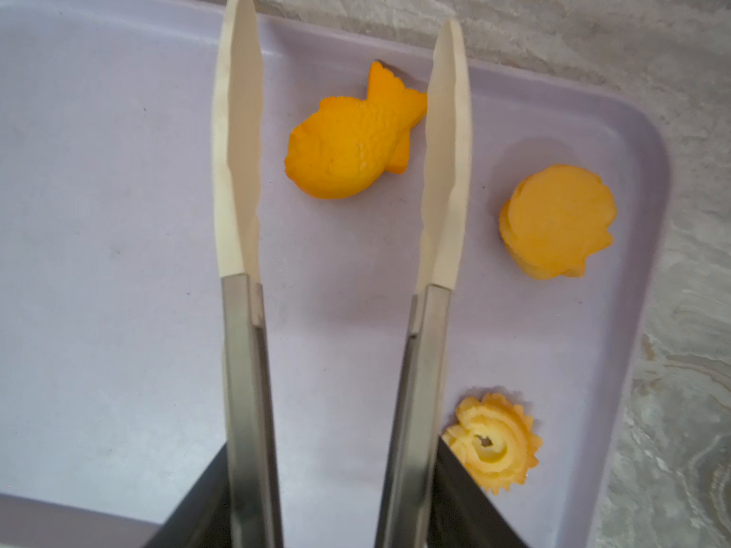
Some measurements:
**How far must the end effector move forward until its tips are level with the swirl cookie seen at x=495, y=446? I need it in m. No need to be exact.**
0.03 m

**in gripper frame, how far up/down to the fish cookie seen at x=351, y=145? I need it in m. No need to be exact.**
up by 0.07 m

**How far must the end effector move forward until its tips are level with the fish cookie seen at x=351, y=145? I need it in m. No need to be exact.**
0.06 m

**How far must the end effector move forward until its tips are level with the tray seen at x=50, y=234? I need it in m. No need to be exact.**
0.07 m

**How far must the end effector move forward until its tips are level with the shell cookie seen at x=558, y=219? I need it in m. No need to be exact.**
0.06 m

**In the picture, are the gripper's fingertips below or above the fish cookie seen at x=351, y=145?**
below

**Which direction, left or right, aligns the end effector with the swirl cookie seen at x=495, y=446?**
right

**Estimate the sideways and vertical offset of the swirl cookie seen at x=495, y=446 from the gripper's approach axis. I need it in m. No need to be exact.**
right by 0.07 m, down by 0.04 m

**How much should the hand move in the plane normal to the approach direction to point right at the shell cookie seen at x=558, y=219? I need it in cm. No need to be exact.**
right by 8 cm, up by 5 cm

